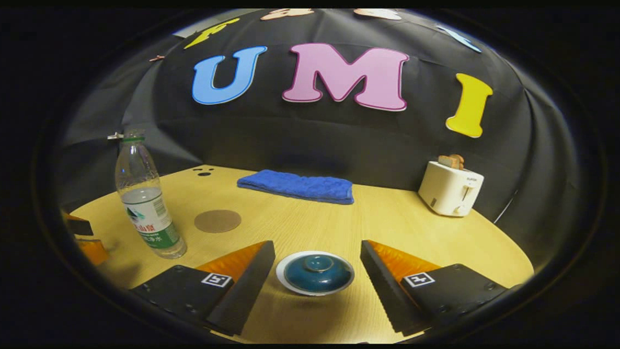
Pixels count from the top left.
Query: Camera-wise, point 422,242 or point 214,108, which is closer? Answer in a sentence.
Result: Point 422,242 is nearer.
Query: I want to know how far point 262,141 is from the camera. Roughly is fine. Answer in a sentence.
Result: It's roughly 60 centimeters from the lens.
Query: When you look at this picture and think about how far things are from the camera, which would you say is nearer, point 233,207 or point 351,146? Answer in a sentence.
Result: That would be point 233,207.
